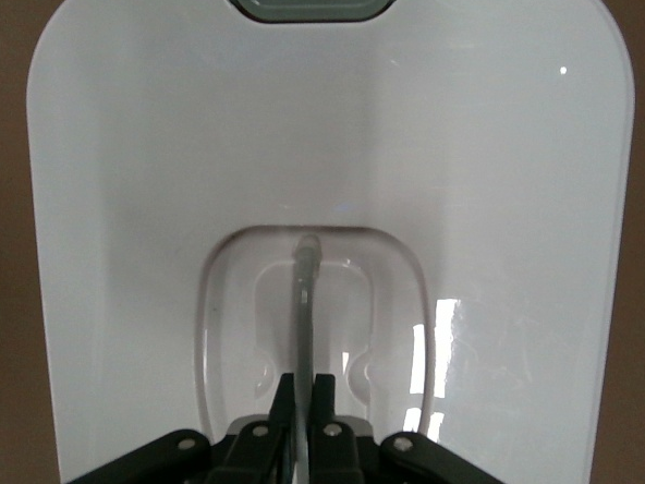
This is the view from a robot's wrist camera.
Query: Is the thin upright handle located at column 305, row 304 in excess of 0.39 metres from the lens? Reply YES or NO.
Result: NO
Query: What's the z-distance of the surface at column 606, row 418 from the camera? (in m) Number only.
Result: 0.172
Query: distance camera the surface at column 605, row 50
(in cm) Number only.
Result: 14.7
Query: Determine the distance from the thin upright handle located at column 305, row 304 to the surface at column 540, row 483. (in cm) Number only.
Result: 12.9
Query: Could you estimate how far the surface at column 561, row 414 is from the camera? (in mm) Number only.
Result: 170
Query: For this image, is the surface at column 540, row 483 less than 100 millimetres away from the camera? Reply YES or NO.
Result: NO
